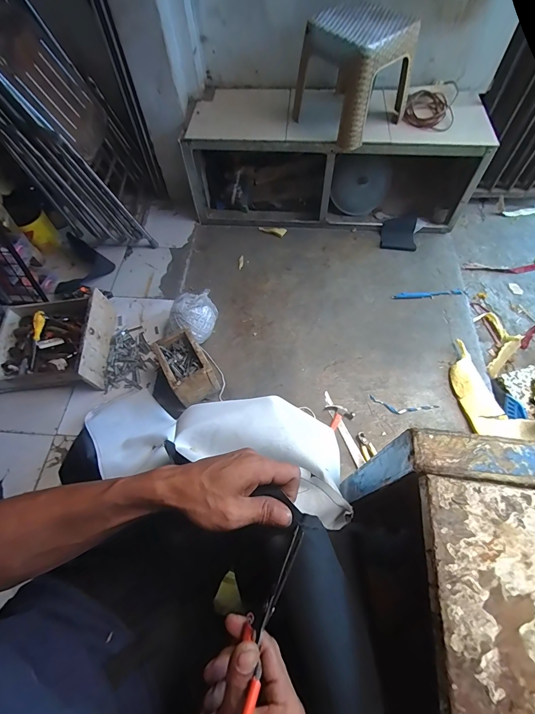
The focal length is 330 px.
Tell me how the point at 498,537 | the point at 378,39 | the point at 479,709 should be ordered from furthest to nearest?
the point at 378,39 > the point at 498,537 > the point at 479,709

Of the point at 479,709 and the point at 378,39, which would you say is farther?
the point at 378,39

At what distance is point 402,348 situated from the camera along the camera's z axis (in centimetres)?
126.1

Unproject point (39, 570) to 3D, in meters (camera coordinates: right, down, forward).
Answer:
(-0.220, 0.207, 0.325)

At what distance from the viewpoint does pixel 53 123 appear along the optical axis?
0.99 m

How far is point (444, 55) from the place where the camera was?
4.259ft

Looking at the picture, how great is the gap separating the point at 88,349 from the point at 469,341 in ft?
4.50

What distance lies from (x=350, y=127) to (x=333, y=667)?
1.39 metres

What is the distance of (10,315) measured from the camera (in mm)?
1213

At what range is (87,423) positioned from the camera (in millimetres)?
1065

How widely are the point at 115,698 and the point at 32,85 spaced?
4.812 ft

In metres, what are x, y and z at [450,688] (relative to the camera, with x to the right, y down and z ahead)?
(0.157, 0.284, 0.281)

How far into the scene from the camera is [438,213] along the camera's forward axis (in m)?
1.48

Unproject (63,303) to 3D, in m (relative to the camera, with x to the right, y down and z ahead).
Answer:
(-0.739, -0.194, 1.221)

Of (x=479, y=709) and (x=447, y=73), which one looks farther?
(x=447, y=73)

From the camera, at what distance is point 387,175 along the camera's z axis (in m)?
1.40

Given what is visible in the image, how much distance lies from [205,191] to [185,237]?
0.744ft

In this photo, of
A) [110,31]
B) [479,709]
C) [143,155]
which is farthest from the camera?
[143,155]

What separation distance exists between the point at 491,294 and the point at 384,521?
3.893 feet

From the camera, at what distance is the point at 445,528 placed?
0.34 m

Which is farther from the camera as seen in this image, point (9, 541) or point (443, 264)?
point (443, 264)

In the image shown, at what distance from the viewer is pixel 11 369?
3.785ft

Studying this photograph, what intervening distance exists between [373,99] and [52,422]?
174.1 centimetres
